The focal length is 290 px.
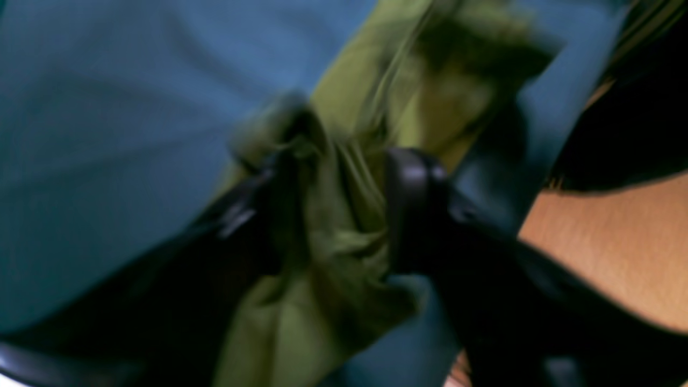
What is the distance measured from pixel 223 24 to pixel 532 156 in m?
0.296

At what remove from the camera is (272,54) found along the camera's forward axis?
0.259m

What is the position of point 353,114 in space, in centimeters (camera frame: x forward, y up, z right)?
(22.1, 6.2, 0.3)

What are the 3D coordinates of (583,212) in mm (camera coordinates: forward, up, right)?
(1022, -55, 827)

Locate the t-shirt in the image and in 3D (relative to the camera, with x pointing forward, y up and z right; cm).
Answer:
(344, 236), at (20.1, -2.8, -0.3)

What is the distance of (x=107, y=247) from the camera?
211 millimetres

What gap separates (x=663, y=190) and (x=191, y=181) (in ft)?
5.017

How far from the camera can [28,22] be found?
0.250 m

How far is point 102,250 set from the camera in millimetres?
211

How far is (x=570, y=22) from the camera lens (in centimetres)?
28.2

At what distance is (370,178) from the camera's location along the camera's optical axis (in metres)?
0.208

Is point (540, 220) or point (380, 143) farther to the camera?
point (540, 220)

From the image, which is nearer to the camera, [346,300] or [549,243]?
[346,300]

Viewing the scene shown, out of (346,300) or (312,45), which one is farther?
(312,45)

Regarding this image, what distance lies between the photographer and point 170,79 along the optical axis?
24.8 centimetres

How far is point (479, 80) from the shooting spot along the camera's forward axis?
22.4cm

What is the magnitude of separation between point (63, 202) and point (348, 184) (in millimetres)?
216

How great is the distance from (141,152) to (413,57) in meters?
0.228
